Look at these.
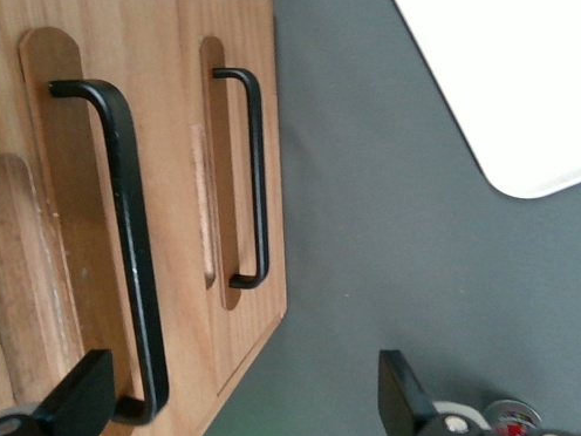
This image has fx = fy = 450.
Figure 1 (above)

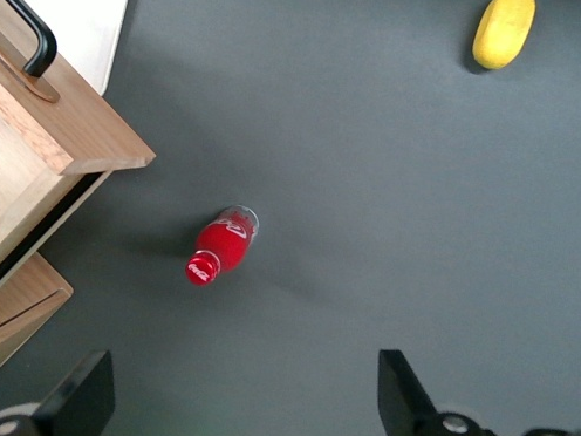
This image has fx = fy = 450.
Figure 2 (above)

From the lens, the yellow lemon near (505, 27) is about 48 centimeters away.
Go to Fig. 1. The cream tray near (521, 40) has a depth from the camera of 36 centimeters.
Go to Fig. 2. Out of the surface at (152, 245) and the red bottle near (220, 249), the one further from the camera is the surface at (152, 245).
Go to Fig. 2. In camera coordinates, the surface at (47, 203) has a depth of 32 centimeters.
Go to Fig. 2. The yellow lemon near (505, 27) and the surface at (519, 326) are 37 centimeters apart.
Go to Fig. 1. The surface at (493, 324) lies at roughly 44 centimeters from the camera.
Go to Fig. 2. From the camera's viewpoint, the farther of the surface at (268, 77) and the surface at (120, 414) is the surface at (120, 414).
